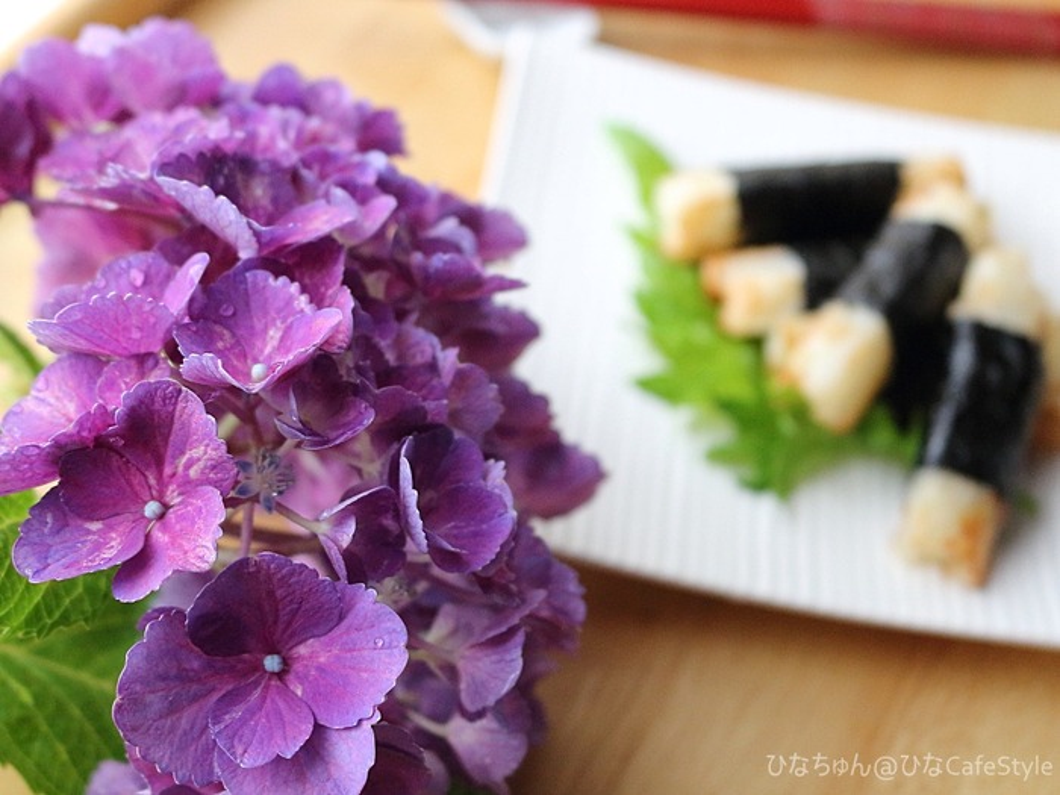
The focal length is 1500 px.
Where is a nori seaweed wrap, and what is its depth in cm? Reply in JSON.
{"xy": [985, 405], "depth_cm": 28.9}
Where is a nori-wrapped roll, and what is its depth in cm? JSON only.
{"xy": [977, 418], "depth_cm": 28.8}
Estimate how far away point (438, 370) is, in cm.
18.7
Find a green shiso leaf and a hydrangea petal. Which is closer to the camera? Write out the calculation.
Green shiso leaf: pixel (732, 367), depth ~ 30.3 cm
Hydrangea petal: pixel (174, 698), depth ~ 16.5 cm
Depths: 16.5 < 30.3
Closer: hydrangea petal
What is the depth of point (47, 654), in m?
0.191
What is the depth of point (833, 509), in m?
0.284
